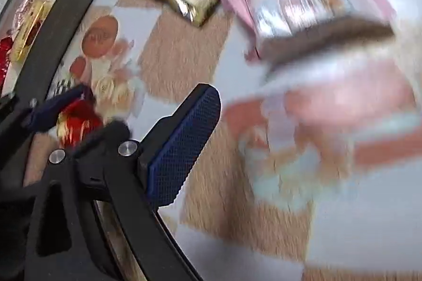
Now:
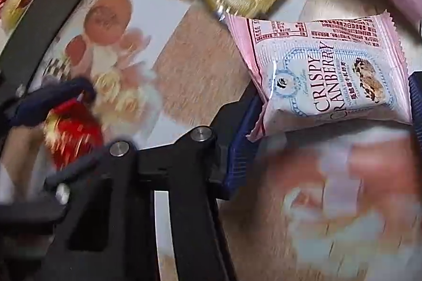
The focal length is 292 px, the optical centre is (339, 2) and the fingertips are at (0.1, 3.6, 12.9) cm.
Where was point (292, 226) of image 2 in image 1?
[247, 165]
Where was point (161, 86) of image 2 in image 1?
[144, 76]
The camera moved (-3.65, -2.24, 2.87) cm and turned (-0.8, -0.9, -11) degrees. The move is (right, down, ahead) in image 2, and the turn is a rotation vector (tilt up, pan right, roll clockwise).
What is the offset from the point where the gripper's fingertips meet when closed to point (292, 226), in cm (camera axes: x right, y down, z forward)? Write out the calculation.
Match in image 1: (247, 165)
Lens distortion: too large to triangulate
Depth by eye ≈ 8.8 cm
Right of the camera ≈ -1.8 cm
Down from the camera ≈ 8.8 cm
From the fingertips = (right, down, depth) − fingertips = (-1.8, 8.8, 8.8) − (0.1, 3.6, 12.9) = (-1.9, 5.2, -4.1) cm
Between the fingers? no
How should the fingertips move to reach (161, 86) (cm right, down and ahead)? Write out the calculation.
Match in image 1: (144, 76)
Lens distortion: too large to triangulate
Depth by eye ≈ 12.3 cm
Right of the camera ≈ -9.0 cm
Down from the camera ≈ 4.2 cm
From the fingertips = (right, down, depth) − fingertips = (-9.0, 4.2, 12.3) − (0.1, 3.6, 12.9) = (-9.1, 0.6, -0.6) cm
Between the fingers? no
